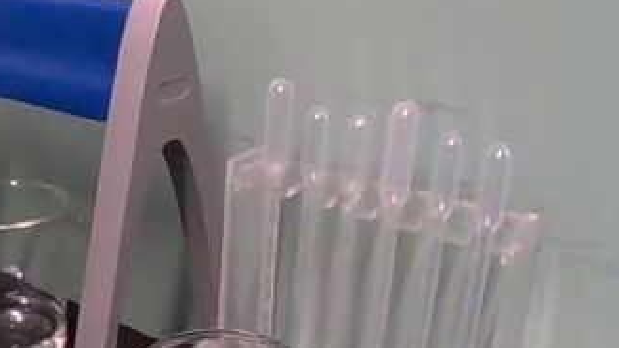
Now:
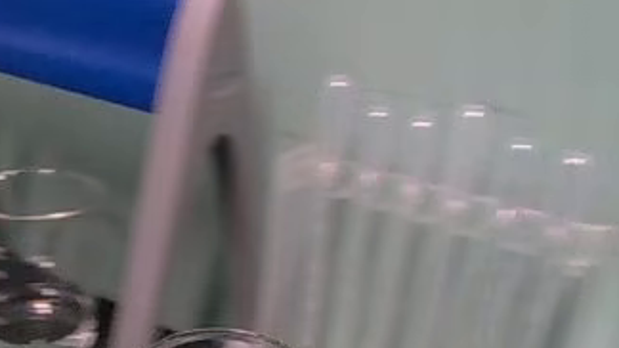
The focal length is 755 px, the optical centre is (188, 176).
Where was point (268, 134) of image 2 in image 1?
[225, 140]
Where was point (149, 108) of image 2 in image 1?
[106, 117]
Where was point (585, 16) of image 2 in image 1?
[510, 16]
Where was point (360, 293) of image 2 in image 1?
[317, 290]
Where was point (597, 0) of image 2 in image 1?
[520, 2]
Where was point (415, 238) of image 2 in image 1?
[362, 234]
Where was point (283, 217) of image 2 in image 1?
[236, 217]
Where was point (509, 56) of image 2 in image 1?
[443, 57]
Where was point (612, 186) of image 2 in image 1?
[544, 177]
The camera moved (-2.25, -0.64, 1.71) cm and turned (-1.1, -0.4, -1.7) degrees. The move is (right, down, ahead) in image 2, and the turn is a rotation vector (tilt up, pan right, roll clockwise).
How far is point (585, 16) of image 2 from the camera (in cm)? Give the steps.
Match in image 1: (510, 16)
Lens distortion: small
Without the rotation = (510, 16) rotated by (1.1, 0.4, 1.7) degrees = (522, 10)
Shift in x = 522 - 585 = -63 px
Pixels from centre = 522 - 188 = 334 px
Depth = (focal length · move right - pixels from centre · move ahead) / shift = (755 · (-2.25) - 334 · 1.71) / (-63) = (-1698.75 - 571.14) / (-63) = -2269.89 / (-63) = 36.0 cm
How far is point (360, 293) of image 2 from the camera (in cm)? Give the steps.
Match in image 1: (317, 290)
Lens distortion: small
Without the rotation = (317, 290) rotated by (1.1, 0.4, 1.7) degrees = (319, 279)
Shift in x = 319 - 360 = -41 px
Pixels from centre = 319 - 188 = 131 px
Depth = (focal length · move right - pixels from centre · move ahead) / shift = (755 · (-2.25) - 131 · 1.71) / (-41) = (-1698.75 - 224.01) / (-41) = -1922.76 / (-41) = 46.9 cm
